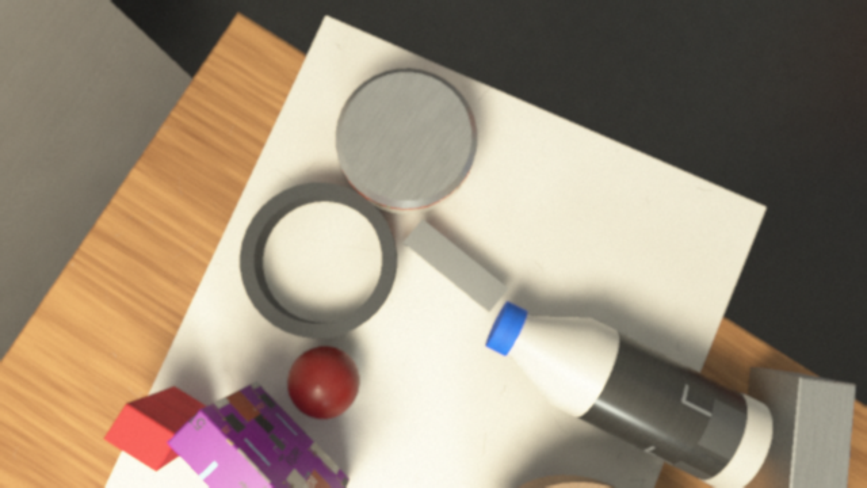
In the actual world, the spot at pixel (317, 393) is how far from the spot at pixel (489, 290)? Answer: ~117 millimeters
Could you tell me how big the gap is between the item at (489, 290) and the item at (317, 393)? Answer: ~73 millimeters
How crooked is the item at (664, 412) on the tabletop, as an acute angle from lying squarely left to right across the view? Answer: ~27 deg
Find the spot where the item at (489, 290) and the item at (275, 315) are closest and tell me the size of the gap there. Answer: ~5 millimeters
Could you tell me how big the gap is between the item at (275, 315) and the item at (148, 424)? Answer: ~67 millimeters
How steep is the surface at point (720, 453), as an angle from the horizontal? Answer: ~19 deg
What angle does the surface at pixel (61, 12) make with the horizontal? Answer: ~90 deg
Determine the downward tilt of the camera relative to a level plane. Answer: ~85 deg
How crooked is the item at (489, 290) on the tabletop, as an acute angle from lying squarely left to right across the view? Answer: ~39 deg
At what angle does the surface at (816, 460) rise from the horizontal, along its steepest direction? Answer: ~0 deg
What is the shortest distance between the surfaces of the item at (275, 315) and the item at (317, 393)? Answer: ~5 millimeters
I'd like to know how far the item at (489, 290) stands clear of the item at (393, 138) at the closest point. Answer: ~5 millimeters
